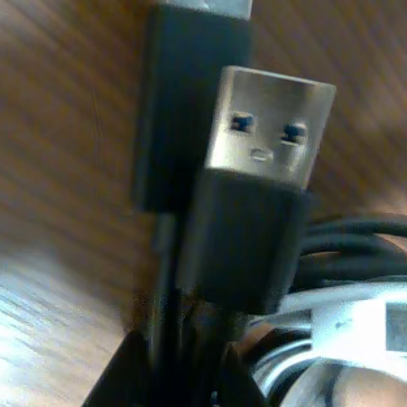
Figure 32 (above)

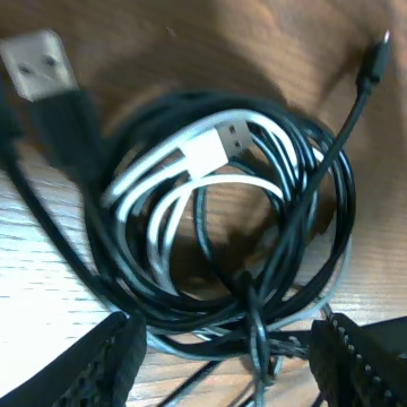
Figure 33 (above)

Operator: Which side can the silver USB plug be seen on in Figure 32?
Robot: right
